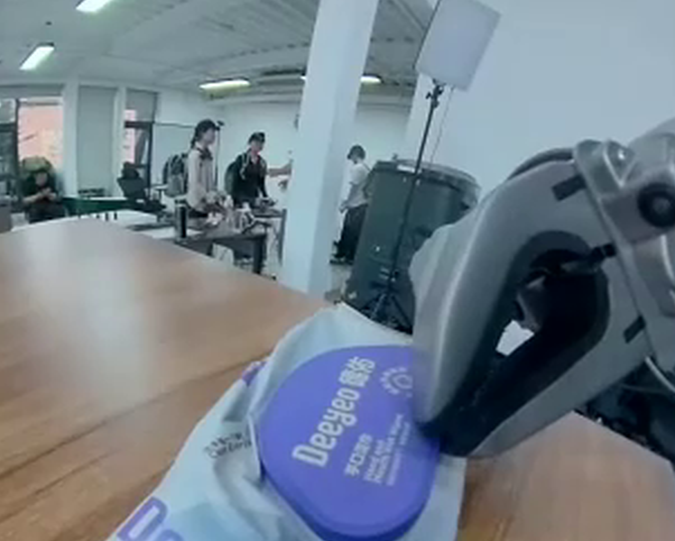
viewer distance to the point at [530, 187]: 4.4 inches.
farther from lens, the point at [586, 456] or the point at [346, 517]: The point at [586, 456].
distance from camera to the point at [95, 360]: 7.5 inches.
nearer to lens (the point at [252, 423] / the wipes pack at [171, 539]): The wipes pack at [171, 539].
the point at [391, 182] z-depth: 76.6 inches.
distance camera to the point at [326, 277]: 95.4 inches.
